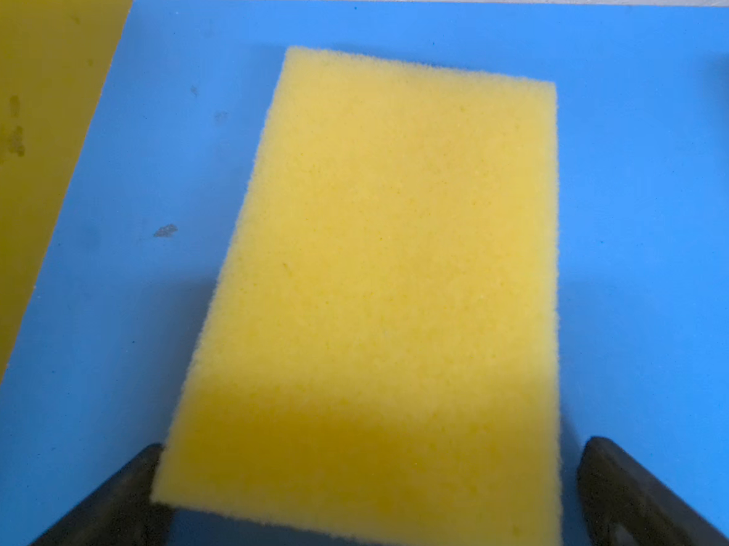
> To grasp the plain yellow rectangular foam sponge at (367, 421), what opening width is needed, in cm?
About 6.8 cm
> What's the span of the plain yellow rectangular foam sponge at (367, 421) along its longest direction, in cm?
About 9.6 cm
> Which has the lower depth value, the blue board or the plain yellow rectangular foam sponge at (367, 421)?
The plain yellow rectangular foam sponge
